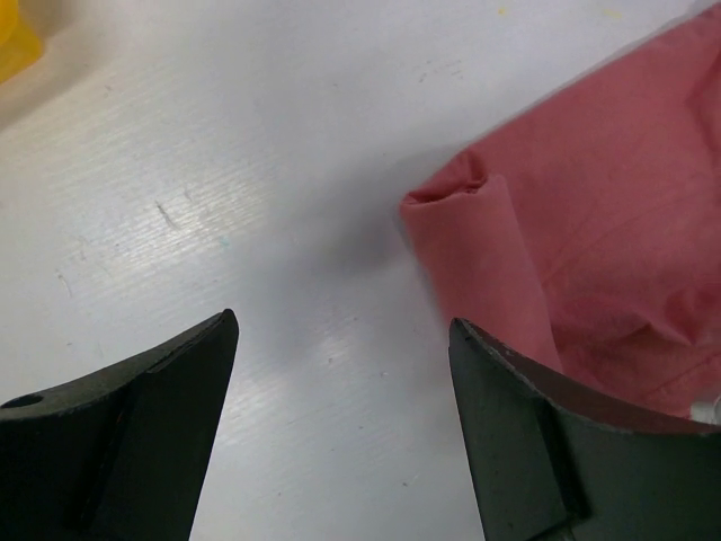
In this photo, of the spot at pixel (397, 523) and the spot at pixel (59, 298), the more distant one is the spot at pixel (397, 523).
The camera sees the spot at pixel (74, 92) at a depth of 22 centimetres.
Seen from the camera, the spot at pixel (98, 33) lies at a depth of 22 centimetres.
